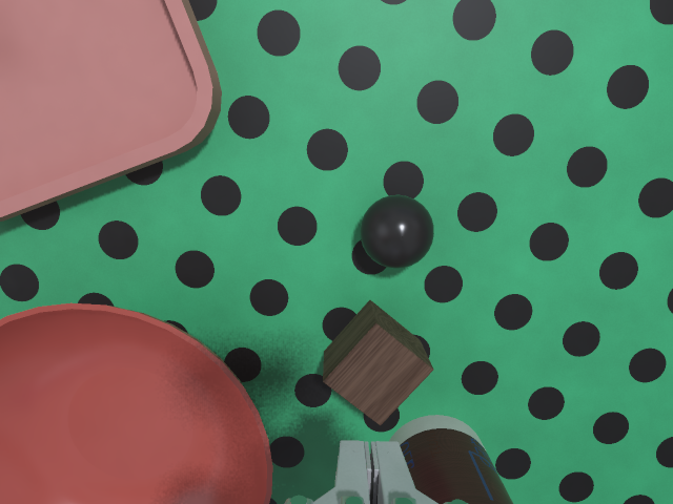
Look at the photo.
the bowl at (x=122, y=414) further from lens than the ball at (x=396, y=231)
Yes.

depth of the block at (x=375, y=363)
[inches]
10 inches.

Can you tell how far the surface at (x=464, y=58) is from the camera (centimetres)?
25 centimetres.

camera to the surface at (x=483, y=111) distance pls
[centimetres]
26 centimetres.

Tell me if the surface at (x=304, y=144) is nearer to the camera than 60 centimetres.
Yes.

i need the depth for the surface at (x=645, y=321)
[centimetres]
29 centimetres.

